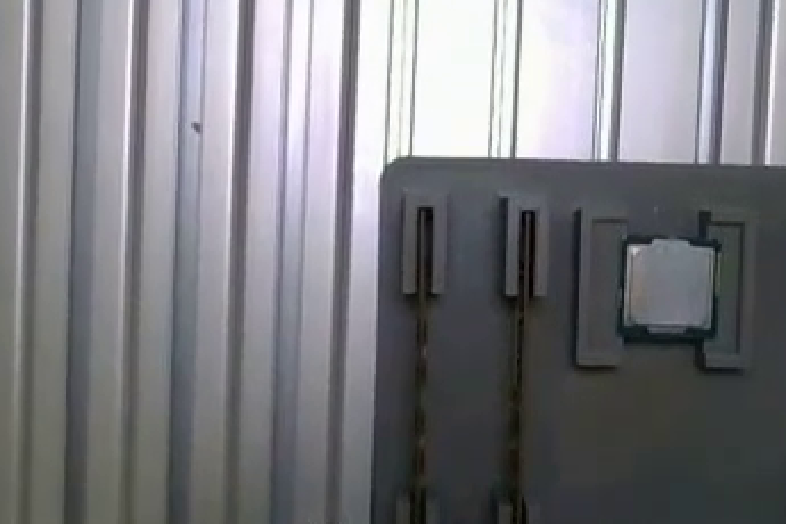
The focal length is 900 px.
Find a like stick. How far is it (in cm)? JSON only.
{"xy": [420, 404], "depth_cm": 33.4}
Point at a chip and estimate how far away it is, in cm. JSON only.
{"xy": [666, 285], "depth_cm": 32.4}
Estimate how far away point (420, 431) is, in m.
0.334
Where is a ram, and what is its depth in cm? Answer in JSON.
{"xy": [518, 404], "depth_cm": 33.4}
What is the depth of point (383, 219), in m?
0.336
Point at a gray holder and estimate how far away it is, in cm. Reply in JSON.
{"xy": [757, 472], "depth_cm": 33.9}
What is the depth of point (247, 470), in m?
0.345
